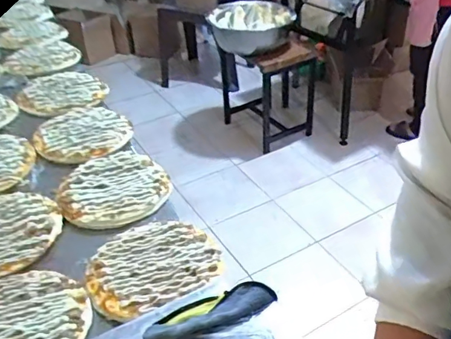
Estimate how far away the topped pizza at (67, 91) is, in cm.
122.9
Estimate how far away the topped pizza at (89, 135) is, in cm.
105.3
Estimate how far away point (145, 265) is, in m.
0.739
